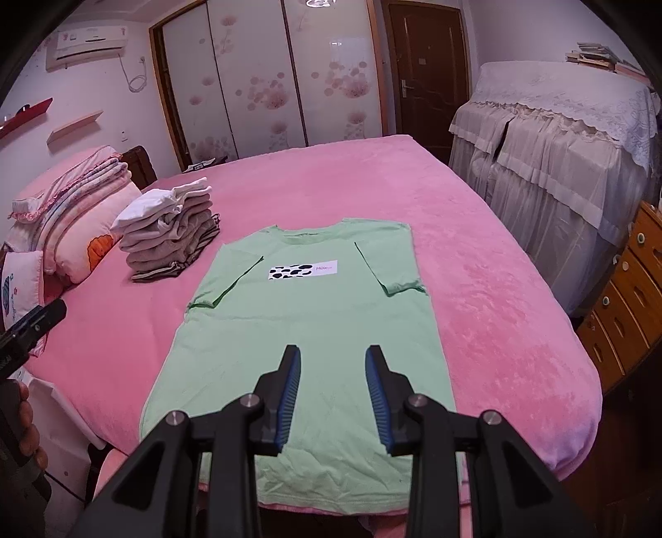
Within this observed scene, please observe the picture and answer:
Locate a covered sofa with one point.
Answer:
(559, 153)

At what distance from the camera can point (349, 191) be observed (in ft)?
2.498

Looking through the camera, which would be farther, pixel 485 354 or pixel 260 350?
pixel 260 350

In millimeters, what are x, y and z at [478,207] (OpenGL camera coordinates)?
(405, 222, -592)

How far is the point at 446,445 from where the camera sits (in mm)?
57

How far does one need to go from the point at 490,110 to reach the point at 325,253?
1.539 metres

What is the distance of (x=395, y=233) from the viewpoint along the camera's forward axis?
0.538 m

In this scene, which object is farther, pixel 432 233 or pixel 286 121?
pixel 286 121

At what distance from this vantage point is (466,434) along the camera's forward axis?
0.063 m

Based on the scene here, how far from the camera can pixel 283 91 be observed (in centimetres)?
169.5

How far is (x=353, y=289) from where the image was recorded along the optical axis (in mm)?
443

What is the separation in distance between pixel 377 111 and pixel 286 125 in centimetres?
82.4

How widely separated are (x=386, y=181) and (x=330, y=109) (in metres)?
1.577

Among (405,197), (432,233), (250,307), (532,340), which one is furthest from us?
(405,197)

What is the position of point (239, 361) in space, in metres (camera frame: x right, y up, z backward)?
(-0.143, -0.114, -0.365)

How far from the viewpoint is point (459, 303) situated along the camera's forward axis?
1.248 ft

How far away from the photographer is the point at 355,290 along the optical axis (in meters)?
0.442

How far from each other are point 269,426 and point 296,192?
0.852 m
